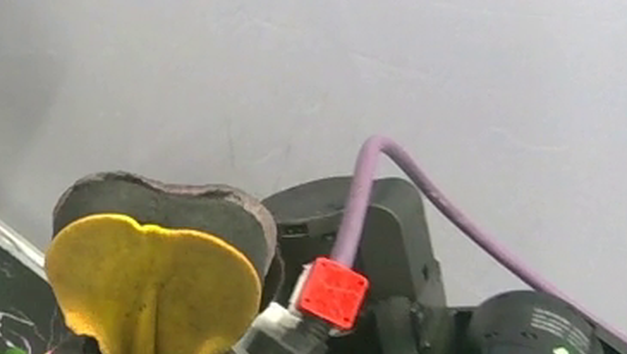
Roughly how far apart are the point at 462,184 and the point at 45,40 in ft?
1.143

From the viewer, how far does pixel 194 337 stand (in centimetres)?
11.6

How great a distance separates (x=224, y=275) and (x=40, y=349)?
525 mm

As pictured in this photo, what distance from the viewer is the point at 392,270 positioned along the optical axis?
0.313 metres

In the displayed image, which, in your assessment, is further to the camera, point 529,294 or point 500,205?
point 500,205

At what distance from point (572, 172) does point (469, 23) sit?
0.130m

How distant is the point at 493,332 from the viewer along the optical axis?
0.323m

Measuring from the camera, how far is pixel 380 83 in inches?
22.21

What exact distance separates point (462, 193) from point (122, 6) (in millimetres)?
294

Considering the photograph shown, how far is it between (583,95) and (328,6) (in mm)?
179

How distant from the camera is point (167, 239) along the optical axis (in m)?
0.111

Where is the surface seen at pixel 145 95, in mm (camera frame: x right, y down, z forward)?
(-137, -66, 601)

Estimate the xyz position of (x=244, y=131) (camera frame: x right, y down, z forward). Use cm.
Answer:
(-5.6, -3.5, 59.9)

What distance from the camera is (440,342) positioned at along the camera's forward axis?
330mm

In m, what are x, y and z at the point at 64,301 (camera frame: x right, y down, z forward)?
(-0.040, 0.020, 0.114)

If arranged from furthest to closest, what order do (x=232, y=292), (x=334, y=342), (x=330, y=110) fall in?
(x=330, y=110) → (x=334, y=342) → (x=232, y=292)

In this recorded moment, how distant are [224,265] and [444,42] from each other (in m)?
0.454

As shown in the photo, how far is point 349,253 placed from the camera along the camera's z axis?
0.845 ft

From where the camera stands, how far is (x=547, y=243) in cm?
59.7

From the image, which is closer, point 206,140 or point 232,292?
point 232,292

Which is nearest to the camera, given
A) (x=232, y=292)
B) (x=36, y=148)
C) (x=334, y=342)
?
(x=232, y=292)

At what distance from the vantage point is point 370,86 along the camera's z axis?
566 mm

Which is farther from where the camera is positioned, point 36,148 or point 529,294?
point 36,148
